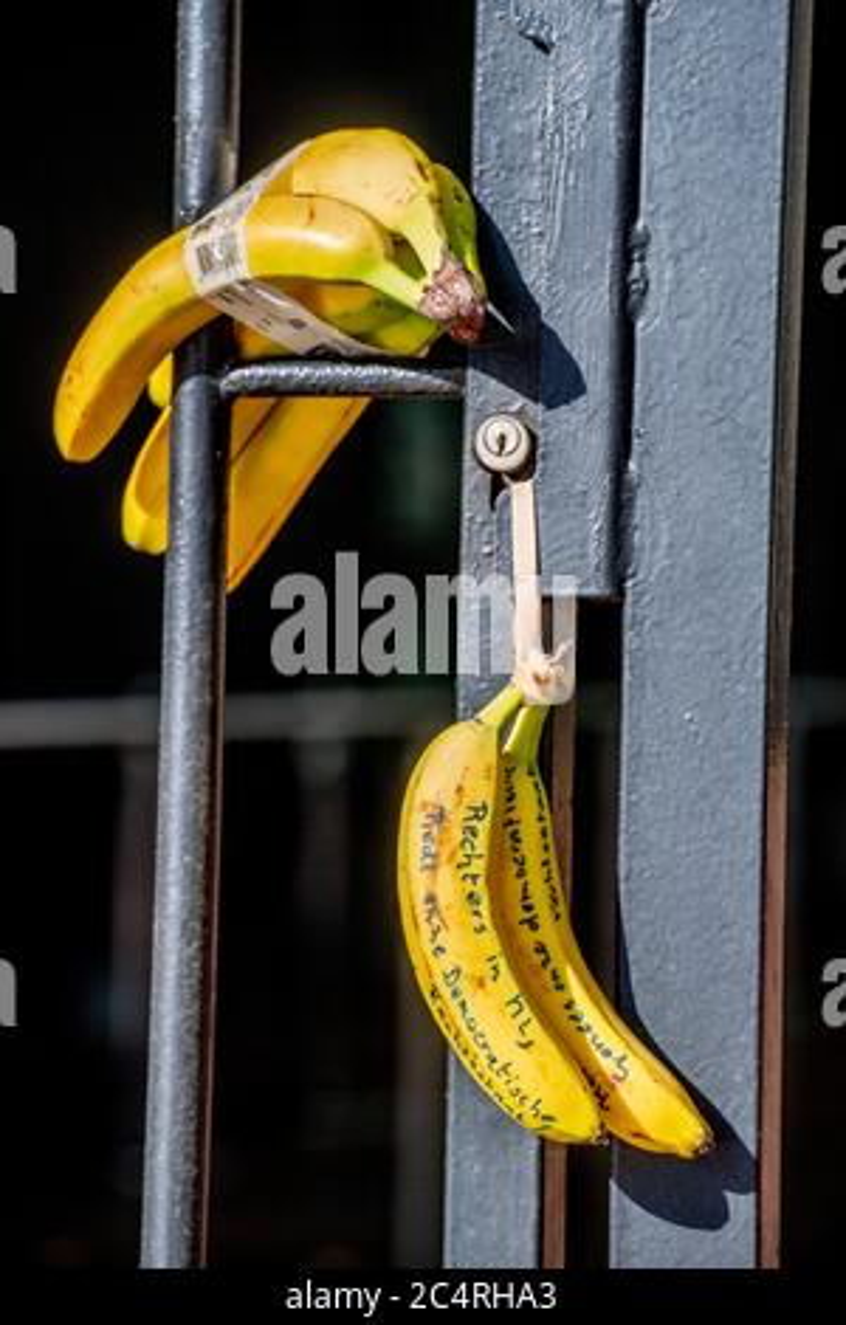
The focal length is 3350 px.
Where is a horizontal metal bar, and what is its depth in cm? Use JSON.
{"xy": [345, 379], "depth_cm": 136.7}
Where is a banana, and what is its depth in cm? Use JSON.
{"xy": [472, 931], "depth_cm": 132.3}
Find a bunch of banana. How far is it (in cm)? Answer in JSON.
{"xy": [523, 948], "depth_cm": 134.3}
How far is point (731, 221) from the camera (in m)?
1.331
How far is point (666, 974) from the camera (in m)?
1.338
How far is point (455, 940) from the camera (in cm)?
132.3
